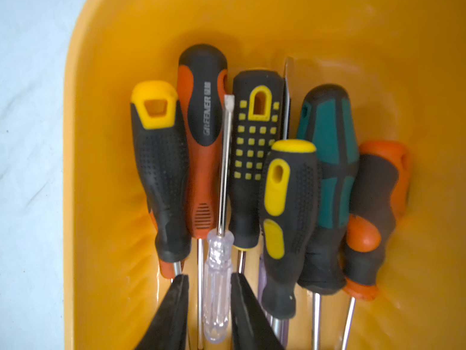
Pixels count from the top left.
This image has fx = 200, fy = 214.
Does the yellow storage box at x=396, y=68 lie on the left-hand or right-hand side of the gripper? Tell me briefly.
Right for the yellow storage box at x=396, y=68.

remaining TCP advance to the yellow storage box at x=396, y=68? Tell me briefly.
Approximately 4.5 centimeters.

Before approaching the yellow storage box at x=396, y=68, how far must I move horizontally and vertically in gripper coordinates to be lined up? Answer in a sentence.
It's 9.0 centimeters to the right and 8.6 centimeters up in the gripper's frame.

